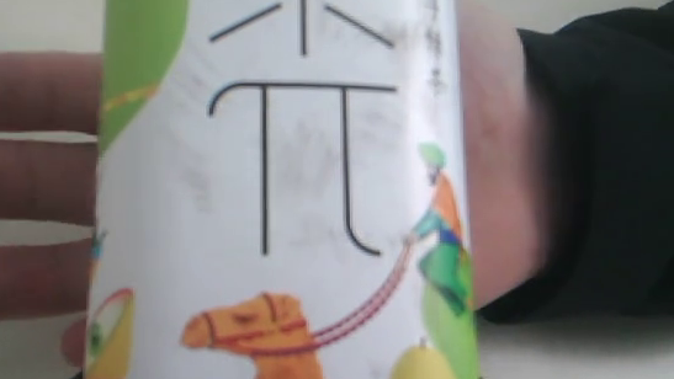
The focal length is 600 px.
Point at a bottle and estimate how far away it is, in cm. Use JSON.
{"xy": [284, 281], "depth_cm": 7.9}
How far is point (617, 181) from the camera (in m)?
0.158
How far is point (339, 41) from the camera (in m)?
0.086
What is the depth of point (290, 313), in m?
0.079
